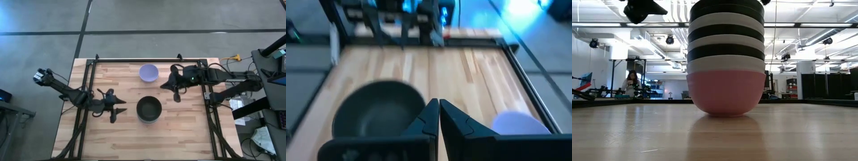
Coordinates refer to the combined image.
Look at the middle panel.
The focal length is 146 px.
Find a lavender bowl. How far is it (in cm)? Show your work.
Position in the image: (520, 123)
Endpoints: (493, 123), (540, 123)
Span in pixels = 540 − 493 = 47 px
Physical span ≈ 12.1 cm
Distance = focal length × physical span ÷ span in pixels = 146 × 12.1 ÷ 47 = 37.6 cm
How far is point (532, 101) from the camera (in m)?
0.494
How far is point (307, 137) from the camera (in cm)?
39.1
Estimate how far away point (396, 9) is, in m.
0.306
